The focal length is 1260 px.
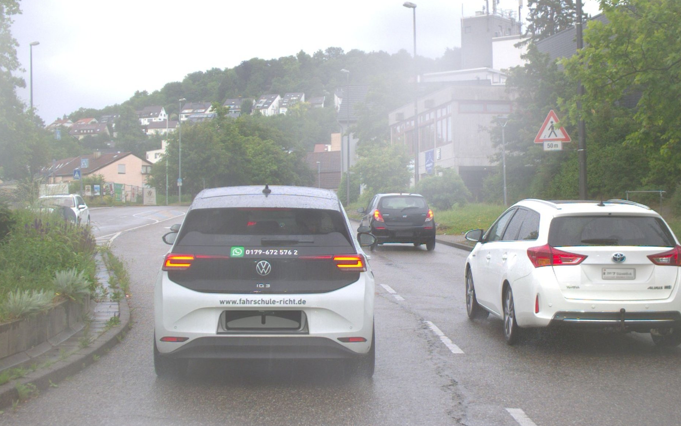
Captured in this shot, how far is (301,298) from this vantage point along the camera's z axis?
9.23 meters

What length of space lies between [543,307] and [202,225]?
3.61m

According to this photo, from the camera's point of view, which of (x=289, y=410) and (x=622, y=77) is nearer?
(x=289, y=410)

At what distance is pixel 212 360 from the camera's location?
9380mm

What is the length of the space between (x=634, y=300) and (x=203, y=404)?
429 centimetres

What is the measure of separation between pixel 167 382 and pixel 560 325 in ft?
12.6

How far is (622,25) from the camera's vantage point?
83.2 feet

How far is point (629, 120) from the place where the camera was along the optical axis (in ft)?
190

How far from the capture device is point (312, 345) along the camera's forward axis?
30.1ft

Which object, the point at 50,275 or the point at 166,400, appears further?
the point at 50,275

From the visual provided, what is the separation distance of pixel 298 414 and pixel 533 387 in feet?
8.77

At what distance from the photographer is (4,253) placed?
41.4 ft

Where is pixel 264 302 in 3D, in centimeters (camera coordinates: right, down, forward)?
(-55, 65, 925)

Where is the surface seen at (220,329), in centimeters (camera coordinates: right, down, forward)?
(-87, 84, 920)

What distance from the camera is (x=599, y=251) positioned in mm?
11536

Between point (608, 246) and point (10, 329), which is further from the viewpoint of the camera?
point (608, 246)

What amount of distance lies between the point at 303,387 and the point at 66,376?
1855mm

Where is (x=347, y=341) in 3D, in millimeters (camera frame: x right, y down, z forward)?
(55, 932, 9267)

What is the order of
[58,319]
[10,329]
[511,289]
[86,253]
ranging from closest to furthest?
[10,329] < [58,319] < [511,289] < [86,253]

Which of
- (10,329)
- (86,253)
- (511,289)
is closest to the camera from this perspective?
(10,329)

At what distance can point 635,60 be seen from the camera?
84.8 feet

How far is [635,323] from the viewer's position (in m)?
11.3

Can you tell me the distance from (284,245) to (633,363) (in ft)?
12.9
